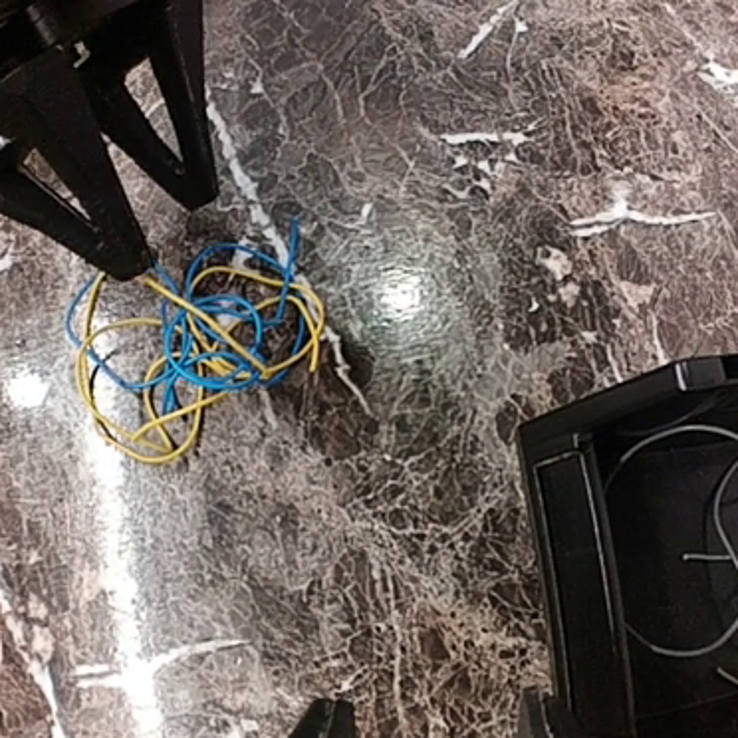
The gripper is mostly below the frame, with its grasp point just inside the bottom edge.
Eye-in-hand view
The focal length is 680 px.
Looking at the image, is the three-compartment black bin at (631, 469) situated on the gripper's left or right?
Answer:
Right.
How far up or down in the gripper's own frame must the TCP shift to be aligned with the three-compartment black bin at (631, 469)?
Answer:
Go 47 millimeters down.
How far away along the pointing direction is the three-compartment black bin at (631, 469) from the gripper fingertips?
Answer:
It's 145 millimeters.
